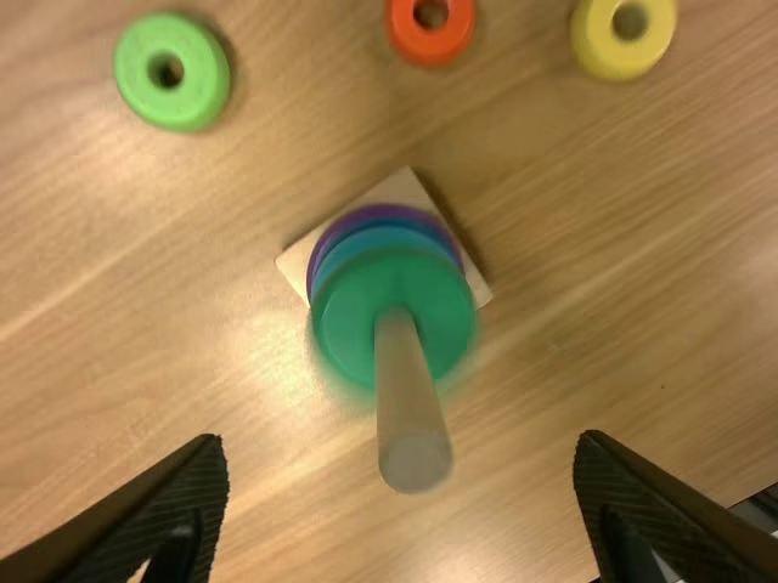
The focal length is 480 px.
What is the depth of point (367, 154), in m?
0.252
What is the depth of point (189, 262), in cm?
26.1
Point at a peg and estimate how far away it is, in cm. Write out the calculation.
Location: (406, 401)
Endpoints: (375, 403), (438, 399)
Span in pixels = sqrt((438 - 375)**2 + (403 - 399)**2) = 63 px
Physical span ~ 1.4 cm
Depth = focal length * physical span / span in pixels = 480 * 1.4 / 63 = 10.7 cm
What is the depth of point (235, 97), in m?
0.242
